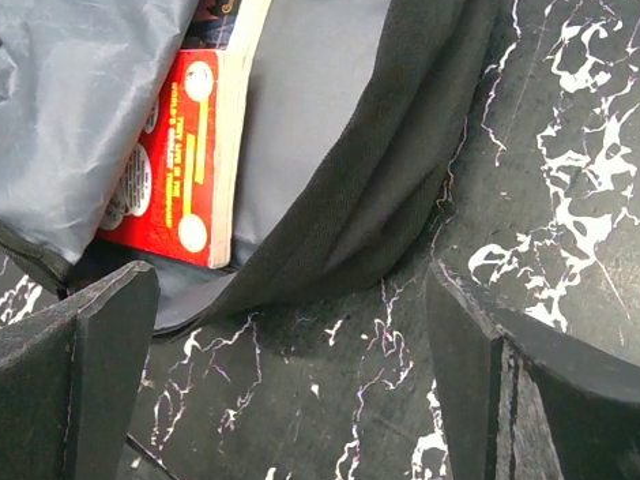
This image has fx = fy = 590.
Seen from the wrist camera, the red book at pixel 183,153 is offset from the fingertips by 2.8 in left.
Depth-wise, along the approach, the red book at pixel 183,153 lies in front of the fingers by 6.8 in.
